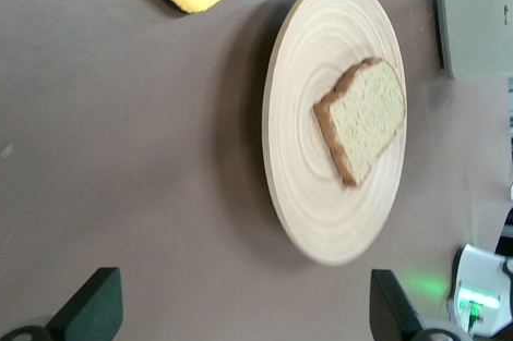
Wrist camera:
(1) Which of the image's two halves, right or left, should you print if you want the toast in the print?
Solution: right
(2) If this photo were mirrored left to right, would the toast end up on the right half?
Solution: no
